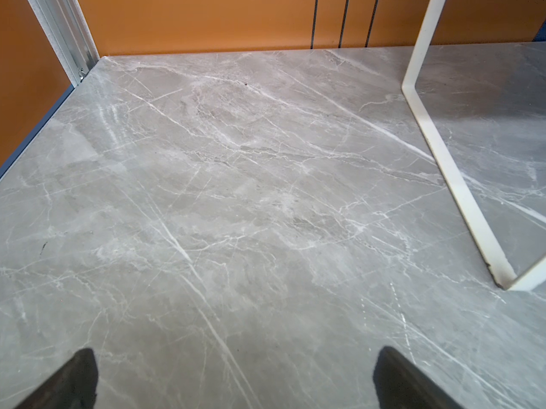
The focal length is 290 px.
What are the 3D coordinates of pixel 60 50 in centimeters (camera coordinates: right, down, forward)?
(-29.5, -20.1, 36.2)

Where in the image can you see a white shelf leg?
(459,180)

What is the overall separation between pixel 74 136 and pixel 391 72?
13.41 inches

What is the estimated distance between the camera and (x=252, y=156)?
0.248 metres

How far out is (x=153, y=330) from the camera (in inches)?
6.24

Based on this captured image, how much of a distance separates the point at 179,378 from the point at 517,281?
183 mm

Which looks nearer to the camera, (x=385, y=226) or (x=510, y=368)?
(x=510, y=368)

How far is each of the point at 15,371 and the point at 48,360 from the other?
1.7cm

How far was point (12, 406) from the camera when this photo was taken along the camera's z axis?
0.133 meters

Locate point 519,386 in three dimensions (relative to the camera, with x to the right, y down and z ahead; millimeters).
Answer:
(115, 80, 152)

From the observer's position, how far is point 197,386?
144mm

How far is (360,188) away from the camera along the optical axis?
226 mm

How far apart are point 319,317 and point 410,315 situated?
0.050 metres

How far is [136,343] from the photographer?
15.3cm

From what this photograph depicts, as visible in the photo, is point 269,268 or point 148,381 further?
point 269,268

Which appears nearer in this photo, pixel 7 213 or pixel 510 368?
pixel 510 368

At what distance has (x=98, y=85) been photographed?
321mm

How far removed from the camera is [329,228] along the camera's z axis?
0.204 m
